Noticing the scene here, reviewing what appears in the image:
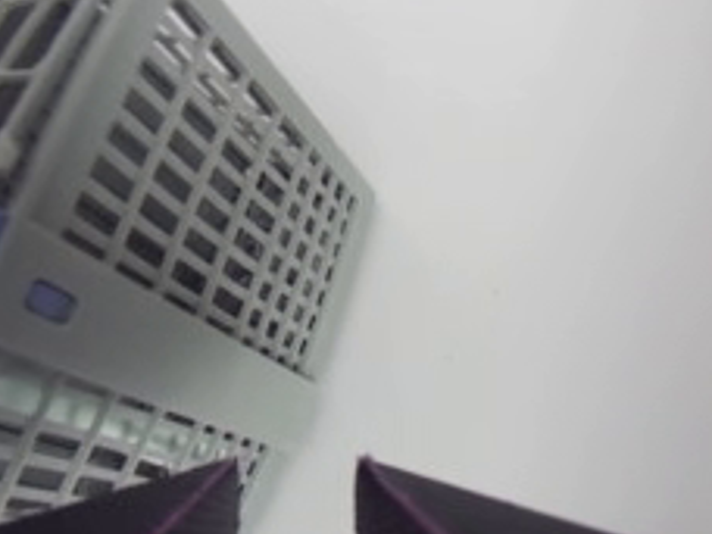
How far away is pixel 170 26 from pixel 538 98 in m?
0.125

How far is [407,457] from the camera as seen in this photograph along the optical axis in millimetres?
183

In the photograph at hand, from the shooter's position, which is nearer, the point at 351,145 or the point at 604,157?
the point at 604,157

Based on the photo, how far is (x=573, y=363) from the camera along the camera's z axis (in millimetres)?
175

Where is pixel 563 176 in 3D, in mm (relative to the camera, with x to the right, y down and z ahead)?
(59, -26, 196)

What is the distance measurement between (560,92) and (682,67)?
0.040 metres

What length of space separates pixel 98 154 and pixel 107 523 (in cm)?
6.6

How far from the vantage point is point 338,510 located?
7.25 inches

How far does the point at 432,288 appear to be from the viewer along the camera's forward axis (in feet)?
0.654

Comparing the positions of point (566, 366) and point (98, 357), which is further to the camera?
point (566, 366)

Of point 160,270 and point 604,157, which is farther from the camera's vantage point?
point 604,157

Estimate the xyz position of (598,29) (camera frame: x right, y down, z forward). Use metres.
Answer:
(0.078, -0.076, 0.210)

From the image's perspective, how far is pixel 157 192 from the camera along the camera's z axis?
0.128 meters

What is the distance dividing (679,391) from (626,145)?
7.2 cm

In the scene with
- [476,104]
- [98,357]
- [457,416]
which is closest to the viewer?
[98,357]

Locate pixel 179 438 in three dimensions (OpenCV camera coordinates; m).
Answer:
(-0.038, 0.037, 0.148)

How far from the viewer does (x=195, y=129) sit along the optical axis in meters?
0.134

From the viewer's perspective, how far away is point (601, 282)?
180mm

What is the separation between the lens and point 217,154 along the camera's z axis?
0.459 feet

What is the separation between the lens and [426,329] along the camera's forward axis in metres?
0.195

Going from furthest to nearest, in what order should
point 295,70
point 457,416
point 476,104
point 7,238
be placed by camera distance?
point 295,70 → point 476,104 → point 457,416 → point 7,238

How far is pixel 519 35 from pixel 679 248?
90mm

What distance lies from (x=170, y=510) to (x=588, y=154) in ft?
0.532
